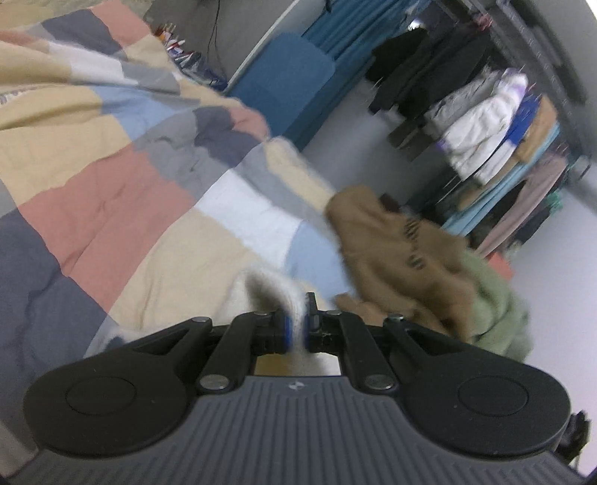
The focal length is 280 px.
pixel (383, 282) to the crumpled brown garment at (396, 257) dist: 6.7 cm.
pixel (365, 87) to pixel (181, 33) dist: 160.1 cm.
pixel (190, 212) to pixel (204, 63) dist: 129.2 cm.
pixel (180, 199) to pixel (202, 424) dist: 42.6 cm.
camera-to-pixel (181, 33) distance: 122.1 cm.
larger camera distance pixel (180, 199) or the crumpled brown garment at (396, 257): The crumpled brown garment at (396, 257).
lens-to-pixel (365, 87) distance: 218.7 cm.
